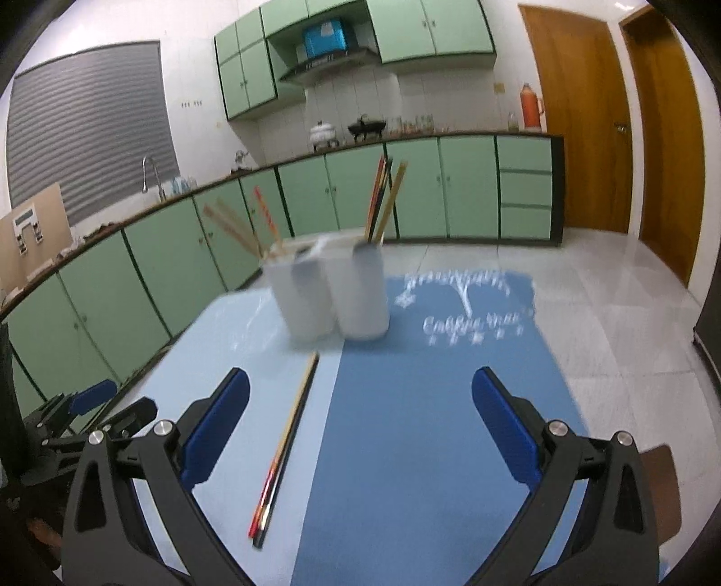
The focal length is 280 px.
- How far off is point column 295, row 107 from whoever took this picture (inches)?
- 86.6 inches.
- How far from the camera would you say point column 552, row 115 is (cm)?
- 145.7 centimeters.
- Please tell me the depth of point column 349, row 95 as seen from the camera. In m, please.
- 1.993 meters.
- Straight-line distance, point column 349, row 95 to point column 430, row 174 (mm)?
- 1171 millimeters.
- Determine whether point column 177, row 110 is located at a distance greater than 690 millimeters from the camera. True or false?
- True.
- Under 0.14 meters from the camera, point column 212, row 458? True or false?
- True.
